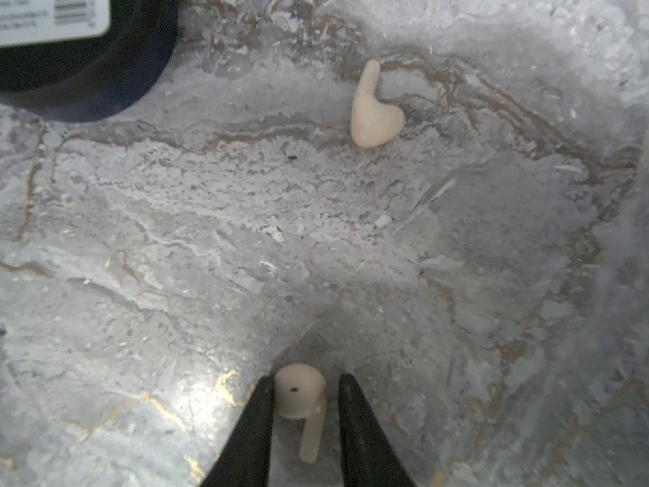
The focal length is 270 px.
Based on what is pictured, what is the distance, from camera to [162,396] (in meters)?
0.095

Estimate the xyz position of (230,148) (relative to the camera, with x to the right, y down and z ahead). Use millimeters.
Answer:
(-36, -34, 100)

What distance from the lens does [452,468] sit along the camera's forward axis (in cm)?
10.0

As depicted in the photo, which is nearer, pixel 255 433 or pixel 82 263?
pixel 255 433

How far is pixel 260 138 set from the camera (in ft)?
0.332

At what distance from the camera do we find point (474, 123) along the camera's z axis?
10.6 cm

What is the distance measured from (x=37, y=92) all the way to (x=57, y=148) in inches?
0.98

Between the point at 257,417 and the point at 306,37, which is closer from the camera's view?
the point at 257,417

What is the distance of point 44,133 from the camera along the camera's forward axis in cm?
9.7

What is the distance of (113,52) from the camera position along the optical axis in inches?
3.29

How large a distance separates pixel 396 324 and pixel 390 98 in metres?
0.079

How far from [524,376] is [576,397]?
0.019 meters

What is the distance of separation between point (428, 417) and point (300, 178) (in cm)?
9.3

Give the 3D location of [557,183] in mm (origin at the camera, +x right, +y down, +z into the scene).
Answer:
(88, -21, 107)

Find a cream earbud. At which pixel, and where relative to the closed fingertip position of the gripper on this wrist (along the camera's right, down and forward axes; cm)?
(299, 389), offset (-0.4, -0.2, -0.1)

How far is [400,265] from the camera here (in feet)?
0.336

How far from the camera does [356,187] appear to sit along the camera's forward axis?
10.3 cm
